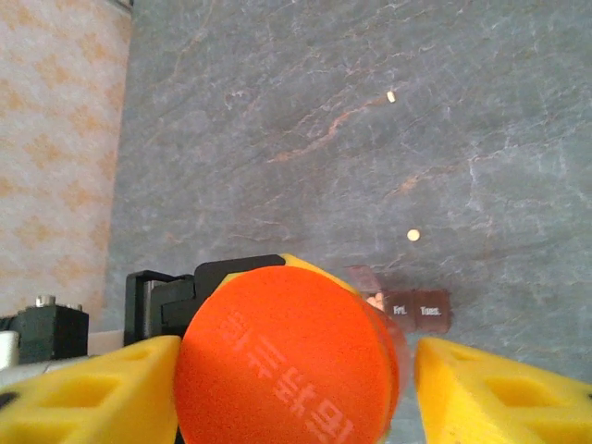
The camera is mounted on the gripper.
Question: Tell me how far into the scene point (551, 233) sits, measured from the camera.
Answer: 30.1 cm or so.

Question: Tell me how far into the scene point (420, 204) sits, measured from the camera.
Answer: 36.2 cm or so.

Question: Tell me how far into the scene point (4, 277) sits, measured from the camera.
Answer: 59.4 cm or so.

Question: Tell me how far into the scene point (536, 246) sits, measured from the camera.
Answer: 30.6 cm or so.

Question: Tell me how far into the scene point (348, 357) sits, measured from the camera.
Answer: 7.8 cm or so.

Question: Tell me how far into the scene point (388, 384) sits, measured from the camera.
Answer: 7.7 cm or so.

